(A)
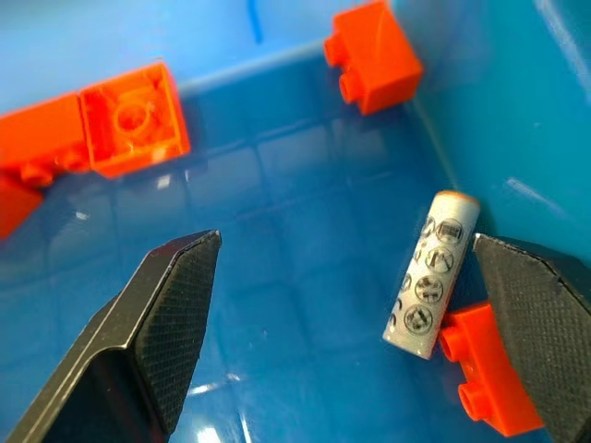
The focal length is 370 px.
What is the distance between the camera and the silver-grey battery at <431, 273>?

11.5cm

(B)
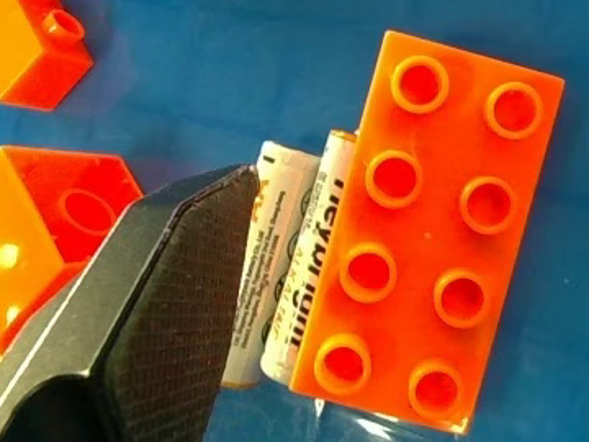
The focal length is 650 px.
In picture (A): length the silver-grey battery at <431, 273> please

5.3cm

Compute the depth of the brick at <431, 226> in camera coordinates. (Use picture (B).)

10.6cm

